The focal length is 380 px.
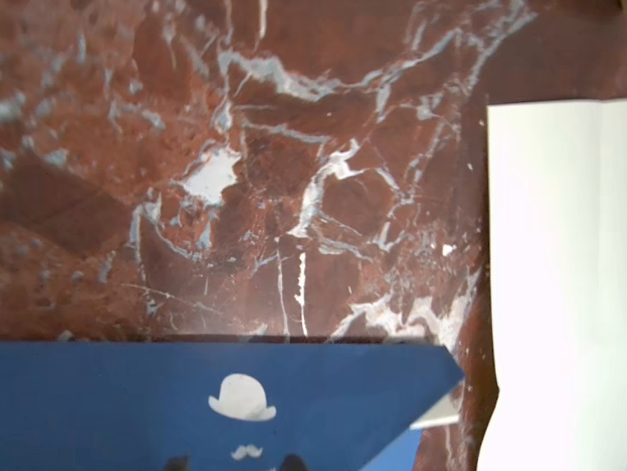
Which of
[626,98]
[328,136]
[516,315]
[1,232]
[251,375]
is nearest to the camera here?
[1,232]

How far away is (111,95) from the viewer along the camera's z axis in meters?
0.10

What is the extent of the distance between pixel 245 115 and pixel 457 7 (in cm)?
10.6

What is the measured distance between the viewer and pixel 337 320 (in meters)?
0.16

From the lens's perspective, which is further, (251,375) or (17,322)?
(251,375)

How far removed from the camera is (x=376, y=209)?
165 mm

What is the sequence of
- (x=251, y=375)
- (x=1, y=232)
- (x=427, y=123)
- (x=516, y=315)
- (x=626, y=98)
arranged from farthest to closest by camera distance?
(x=626, y=98)
(x=516, y=315)
(x=427, y=123)
(x=251, y=375)
(x=1, y=232)

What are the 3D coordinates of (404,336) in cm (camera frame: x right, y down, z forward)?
(3.9, 4.4, 18.3)

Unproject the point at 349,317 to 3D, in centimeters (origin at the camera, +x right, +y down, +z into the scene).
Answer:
(1.4, 3.2, 16.3)

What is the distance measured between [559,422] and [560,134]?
0.535ft

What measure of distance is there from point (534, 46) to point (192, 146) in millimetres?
175

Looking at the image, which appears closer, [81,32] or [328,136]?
[81,32]

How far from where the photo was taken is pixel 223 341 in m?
0.13

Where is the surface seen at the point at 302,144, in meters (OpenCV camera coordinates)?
(-0.005, -0.031, 0.141)

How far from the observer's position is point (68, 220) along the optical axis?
98mm

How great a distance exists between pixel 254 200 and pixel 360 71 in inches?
2.46

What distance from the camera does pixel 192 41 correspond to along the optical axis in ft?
0.38

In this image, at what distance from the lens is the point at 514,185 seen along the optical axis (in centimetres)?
21.0

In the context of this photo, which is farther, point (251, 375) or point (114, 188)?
point (251, 375)

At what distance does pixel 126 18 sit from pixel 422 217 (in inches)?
5.35

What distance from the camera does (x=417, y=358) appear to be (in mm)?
172

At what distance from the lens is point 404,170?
171 mm

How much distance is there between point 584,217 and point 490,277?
2.88 inches
